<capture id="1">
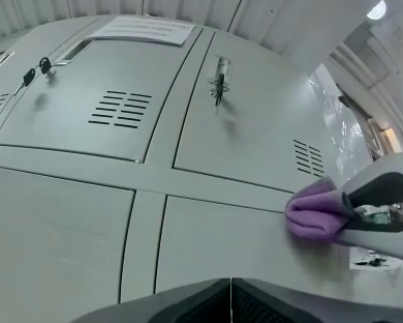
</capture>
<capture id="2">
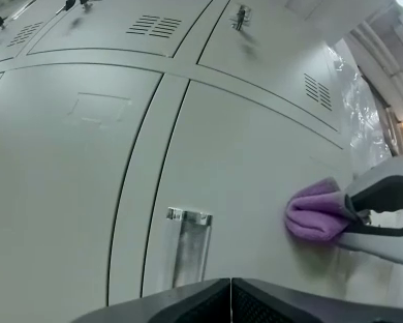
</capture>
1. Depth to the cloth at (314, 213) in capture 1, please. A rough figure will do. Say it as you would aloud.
one hundred nineteen millimetres
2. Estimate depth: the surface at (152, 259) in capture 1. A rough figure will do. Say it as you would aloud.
one hundred twenty-three millimetres
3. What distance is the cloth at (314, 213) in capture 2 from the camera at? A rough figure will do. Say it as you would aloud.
one hundred sixteen millimetres
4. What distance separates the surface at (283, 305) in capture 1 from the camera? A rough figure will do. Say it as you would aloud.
forty-five millimetres
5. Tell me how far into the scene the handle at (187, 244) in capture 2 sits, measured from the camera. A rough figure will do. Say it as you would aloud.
one hundred twenty-eight millimetres
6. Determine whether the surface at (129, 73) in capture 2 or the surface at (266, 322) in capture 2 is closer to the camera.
the surface at (266, 322) in capture 2
